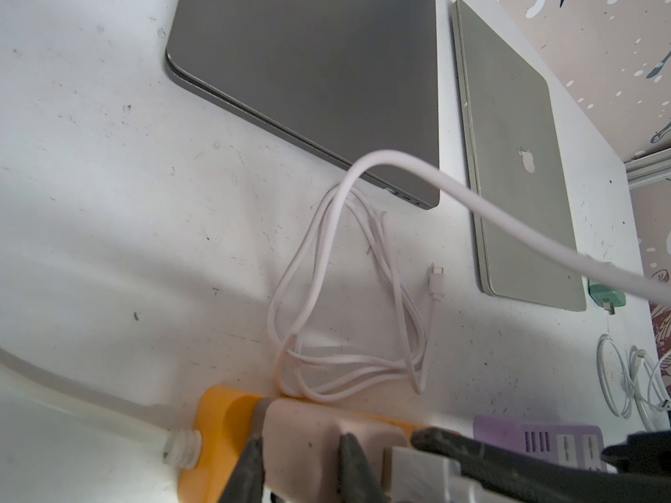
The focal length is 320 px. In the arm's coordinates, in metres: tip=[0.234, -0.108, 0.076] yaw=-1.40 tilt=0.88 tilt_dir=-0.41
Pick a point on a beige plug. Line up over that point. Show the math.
Beige plug: pixel (301, 465)
Where the gripper would land: (285, 445)
Gap right in the picture ≈ 0.003 m
Gap up in the picture ≈ -0.005 m
Picture right, in the arm's axes = (cos(yaw), sin(yaw)) = (cos(-1.40), sin(-1.40)) = (0.170, -0.985)
Picture up, in the arm's axes = (-sin(yaw), cos(yaw)) = (0.985, 0.170)
Move = gap right · picture right + gap up · picture up = 0.003 · (0.170, -0.985) + (-0.005) · (0.985, 0.170) = (-0.004, -0.004) m
New position = tip + move = (0.234, -0.108) + (-0.004, -0.004) = (0.230, -0.112) m
Distance to move = √((-0.004)² + (-0.004)²) = 0.006 m
Lined up before the move (within 0.02 m)? 0.006 < 0.02, so yes
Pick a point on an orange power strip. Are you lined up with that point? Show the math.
Orange power strip: pixel (222, 419)
Where the gripper would land: (285, 445)
Gap right in the picture ≈ -0.006 m
Gap up in the picture ≈ 0.002 m
Picture right, in the arm's axes = (cos(yaw), sin(yaw)) = (cos(-1.40), sin(-1.40)) = (0.170, -0.985)
Picture up, in the arm's axes = (-sin(yaw), cos(yaw)) = (0.985, 0.170)
Move = gap right · picture right + gap up · picture up = -0.006 · (0.170, -0.985) + 0.002 · (0.985, 0.170) = (0.001, 0.006) m
New position = tip + move = (0.234, -0.108) + (0.001, 0.006) = (0.235, -0.102) m
Distance to move = √(0.001² + 0.006²) = 0.006 m
Lined up (within 0.02 m)? 0.006 < 0.02, so yes
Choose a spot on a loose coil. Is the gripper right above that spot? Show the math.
Loose coil: pixel (342, 335)
Where the gripper would land: (285, 445)
Gap right in the picture ≈ 0.076 m
Gap up in the picture ≈ 0.035 m
Picture right, in the arm's axes = (cos(yaw), sin(yaw)) = (cos(-1.40), sin(-1.40)) = (0.170, -0.985)
Picture up, in the arm's axes = (-sin(yaw), cos(yaw)) = (0.985, 0.170)
Move = gap right · picture right + gap up · picture up = 0.076 · (0.170, -0.985) + 0.035 · (0.985, 0.170) = (0.047, -0.069) m
New position = tip + move = (0.234, -0.108) + (0.047, -0.069) = (0.281, -0.177) m
Distance to move = √(0.047² + (-0.069)²) = 0.083 m
Lined up (within 0.02 m)? 0.083 ≥ 0.02, so no
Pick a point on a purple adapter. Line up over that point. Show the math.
Purple adapter: pixel (536, 434)
Where the gripper would land: (285, 445)
Gap right in the picture ≈ 0.233 m
Gap up in the picture ≈ -0.031 m (as if seen from straight overhead; perspective puts the point's pixel above the landing spot)
Picture right, in the arm's axes = (cos(yaw), sin(yaw)) = (cos(-1.40), sin(-1.40)) = (0.170, -0.985)
Picture up, in the arm's axes = (-sin(yaw), cos(yaw)) = (0.985, 0.170)
Move = gap right · picture right + gap up · picture up = 0.233 · (0.170, -0.985) + (-0.031) · (0.985, 0.170) = (0.009, -0.235) m
New position = tip + move = (0.234, -0.108) + (0.009, -0.235) = (0.243, -0.343) m
Distance to move = √(0.009² + (-0.235)²) = 0.235 m
Lined up before the move (within 0.02 m)? 0.235 ≥ 0.02, so no
